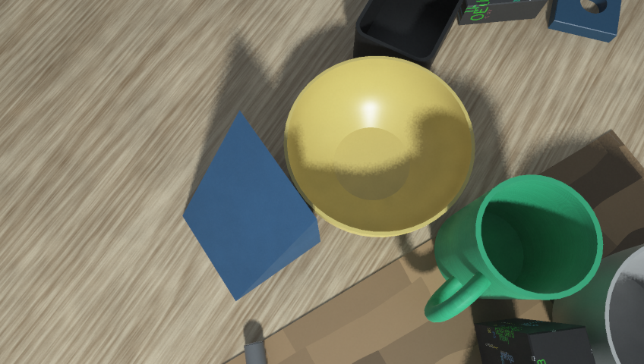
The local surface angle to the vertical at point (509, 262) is 90 deg.
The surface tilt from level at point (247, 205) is 52 deg.
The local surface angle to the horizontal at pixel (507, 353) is 90 deg.
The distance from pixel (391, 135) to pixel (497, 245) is 11.9 cm.
